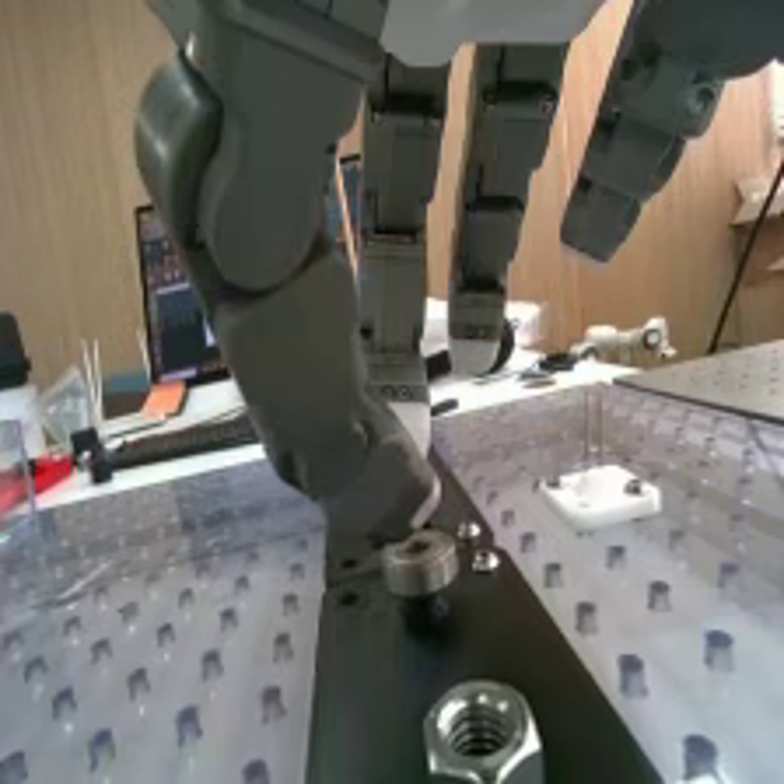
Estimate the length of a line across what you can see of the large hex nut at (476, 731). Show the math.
Real size ≈ 1.9 cm
Edges: (425, 731), (537, 731)
Apparent size = 537 - 425 = 112 px
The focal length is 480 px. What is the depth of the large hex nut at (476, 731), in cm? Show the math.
Distance from the camera = focal length · real size / apparent size = 480 · 1.9 / 112 = 8.1 cm
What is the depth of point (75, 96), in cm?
249.2
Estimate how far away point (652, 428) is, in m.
0.294
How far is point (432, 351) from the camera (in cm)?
114.1
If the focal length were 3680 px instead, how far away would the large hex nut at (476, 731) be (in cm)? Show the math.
Distance from the camera = focal length · real size / apparent size = 3680 · 1.9 / 112 = 62.4 cm
